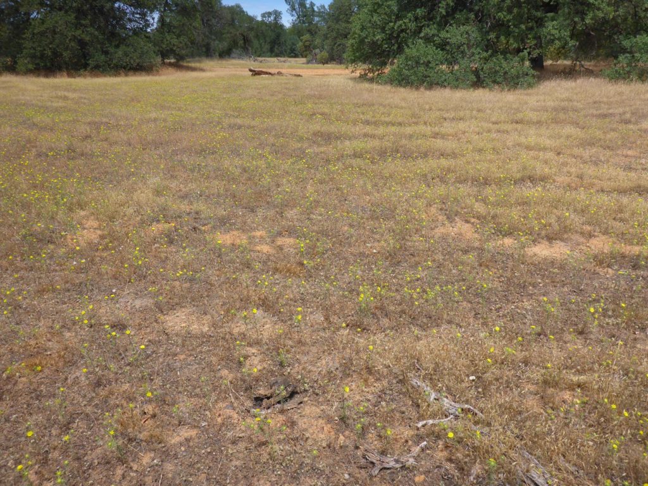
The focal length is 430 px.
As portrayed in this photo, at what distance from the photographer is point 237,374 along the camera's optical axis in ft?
12.6

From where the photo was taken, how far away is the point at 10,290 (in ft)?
16.3

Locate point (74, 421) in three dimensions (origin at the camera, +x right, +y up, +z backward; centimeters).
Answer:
(-195, -140, -335)

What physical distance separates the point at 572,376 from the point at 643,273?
2519 millimetres

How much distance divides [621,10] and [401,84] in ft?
32.1

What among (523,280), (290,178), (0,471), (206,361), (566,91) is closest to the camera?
(0,471)

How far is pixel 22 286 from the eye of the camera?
5.12 m

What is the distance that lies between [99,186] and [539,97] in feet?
54.3

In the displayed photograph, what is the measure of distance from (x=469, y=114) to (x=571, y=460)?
13574mm

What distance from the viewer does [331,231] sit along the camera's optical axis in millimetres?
6469

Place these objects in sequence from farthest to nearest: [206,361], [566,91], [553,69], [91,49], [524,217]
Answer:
[91,49] → [553,69] → [566,91] → [524,217] → [206,361]

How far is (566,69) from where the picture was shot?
24.3 metres

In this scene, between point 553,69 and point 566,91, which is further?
point 553,69

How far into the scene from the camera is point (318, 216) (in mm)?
7055

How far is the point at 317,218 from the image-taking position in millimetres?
6969

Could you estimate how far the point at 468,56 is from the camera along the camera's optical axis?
69.2ft

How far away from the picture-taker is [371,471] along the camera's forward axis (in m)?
2.93

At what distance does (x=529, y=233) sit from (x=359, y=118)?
31.0 feet

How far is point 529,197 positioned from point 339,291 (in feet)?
14.3

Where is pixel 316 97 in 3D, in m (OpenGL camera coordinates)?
(-0.36, 6.63, -19.42)

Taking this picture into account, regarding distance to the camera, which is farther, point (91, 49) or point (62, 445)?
point (91, 49)

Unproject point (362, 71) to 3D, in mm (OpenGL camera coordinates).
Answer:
(2779, 12425, -31016)

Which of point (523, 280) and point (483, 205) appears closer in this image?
point (523, 280)
